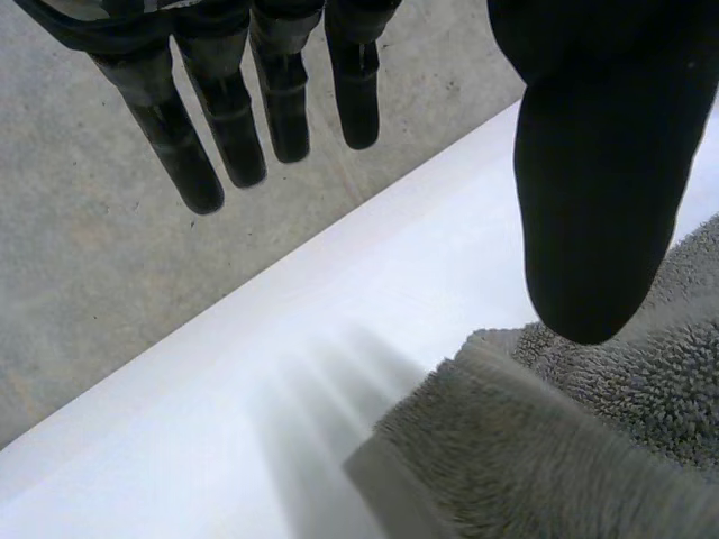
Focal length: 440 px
Between the spot at pixel (342,346) and the spot at pixel (127,409), which is further from where the shot was taken?
=> spot at pixel (127,409)
In three-dimensional space, how far apart are the spot at pixel (67,61) and the spot at pixel (342,346) (mm)? Leave out the unit.
=> 433
Need depth of the spot at pixel (362,466) from the camera. [mm] Leave out the unit.
=> 213
Where along the depth axis is the spot at pixel (67,61), counting from the camera (mm)? Leave out the unit.
=> 464
